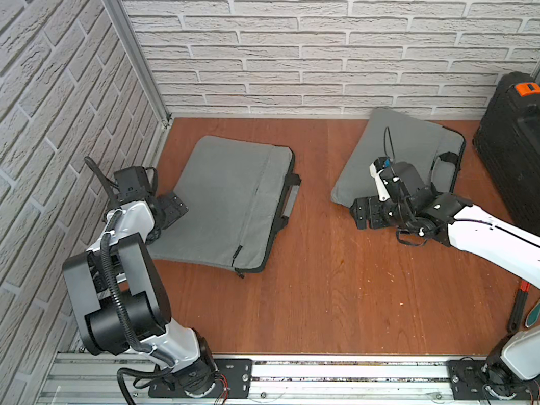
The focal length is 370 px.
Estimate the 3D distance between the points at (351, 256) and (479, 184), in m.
0.446
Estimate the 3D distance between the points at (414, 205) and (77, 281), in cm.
50.7
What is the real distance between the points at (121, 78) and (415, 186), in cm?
84.9
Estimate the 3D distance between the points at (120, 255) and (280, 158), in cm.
64.5
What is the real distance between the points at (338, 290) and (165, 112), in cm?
81.5
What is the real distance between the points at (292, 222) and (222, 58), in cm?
53.1
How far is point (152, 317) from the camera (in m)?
0.462
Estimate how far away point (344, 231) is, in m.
0.975
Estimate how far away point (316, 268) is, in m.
0.909
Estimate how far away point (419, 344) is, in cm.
80.4
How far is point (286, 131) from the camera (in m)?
1.202
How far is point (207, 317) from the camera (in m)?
0.836
